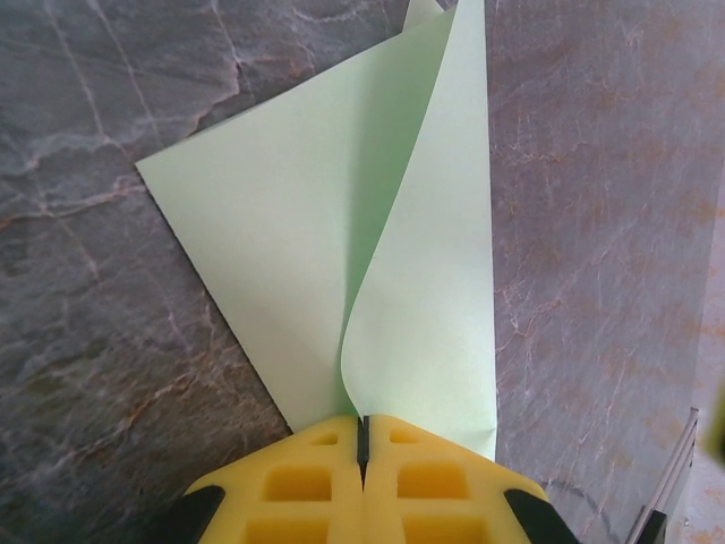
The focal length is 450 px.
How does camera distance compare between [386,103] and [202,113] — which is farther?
[386,103]

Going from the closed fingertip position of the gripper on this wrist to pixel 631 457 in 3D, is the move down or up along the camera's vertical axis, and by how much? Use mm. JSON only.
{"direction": "down", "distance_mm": 95}

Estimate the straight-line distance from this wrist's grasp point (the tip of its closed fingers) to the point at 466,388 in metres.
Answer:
0.04

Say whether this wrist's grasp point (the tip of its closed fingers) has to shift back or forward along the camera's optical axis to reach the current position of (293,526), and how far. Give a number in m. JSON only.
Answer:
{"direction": "back", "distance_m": 0.035}

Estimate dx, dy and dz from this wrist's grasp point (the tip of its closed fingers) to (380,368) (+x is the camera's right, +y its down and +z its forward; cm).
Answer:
(0.4, -1.3, 0.6)

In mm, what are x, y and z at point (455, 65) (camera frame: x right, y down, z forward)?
(24, -50, 107)

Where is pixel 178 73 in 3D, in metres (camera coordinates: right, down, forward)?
(-0.025, -0.028, 0.062)

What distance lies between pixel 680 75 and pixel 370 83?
286 mm

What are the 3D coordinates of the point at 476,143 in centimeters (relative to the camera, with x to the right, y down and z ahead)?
(3.2, -3.4, 11.7)

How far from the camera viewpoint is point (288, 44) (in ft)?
0.24

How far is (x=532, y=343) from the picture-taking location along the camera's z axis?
0.529 ft

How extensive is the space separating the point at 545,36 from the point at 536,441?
0.15m

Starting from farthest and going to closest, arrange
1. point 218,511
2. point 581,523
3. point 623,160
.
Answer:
point 581,523 → point 623,160 → point 218,511

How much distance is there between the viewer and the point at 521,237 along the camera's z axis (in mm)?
144

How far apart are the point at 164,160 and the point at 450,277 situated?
0.247 feet

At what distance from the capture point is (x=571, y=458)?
0.694 ft

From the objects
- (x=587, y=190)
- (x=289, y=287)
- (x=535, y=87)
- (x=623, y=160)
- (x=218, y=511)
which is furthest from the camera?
(x=623, y=160)

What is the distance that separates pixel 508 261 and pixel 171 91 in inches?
4.29

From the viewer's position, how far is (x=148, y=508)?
66 mm

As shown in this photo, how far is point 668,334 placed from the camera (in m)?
0.35

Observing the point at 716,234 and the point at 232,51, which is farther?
the point at 716,234

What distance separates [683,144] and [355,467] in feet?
1.14

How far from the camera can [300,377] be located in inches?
3.29

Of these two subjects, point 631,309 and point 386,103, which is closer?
point 386,103

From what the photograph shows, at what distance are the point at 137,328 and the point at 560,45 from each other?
0.507ft

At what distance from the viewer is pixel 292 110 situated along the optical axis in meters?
0.07

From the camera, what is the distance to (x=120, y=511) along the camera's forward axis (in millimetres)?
63
